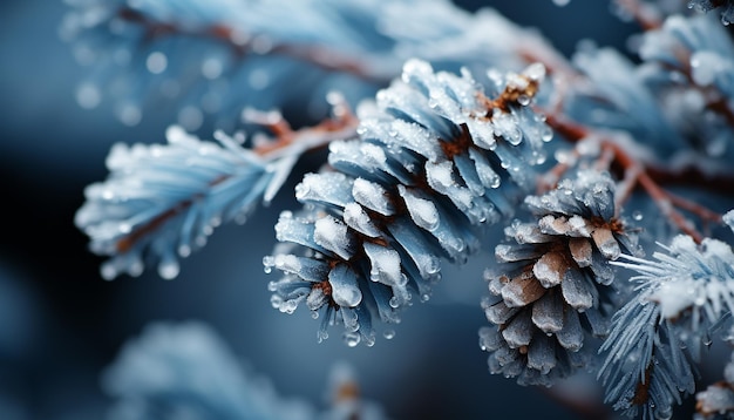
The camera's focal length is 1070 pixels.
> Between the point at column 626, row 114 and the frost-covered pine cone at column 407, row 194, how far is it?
0.105 metres.
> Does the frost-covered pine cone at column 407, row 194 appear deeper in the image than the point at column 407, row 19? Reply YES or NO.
NO.
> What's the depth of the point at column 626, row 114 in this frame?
0.306 metres.
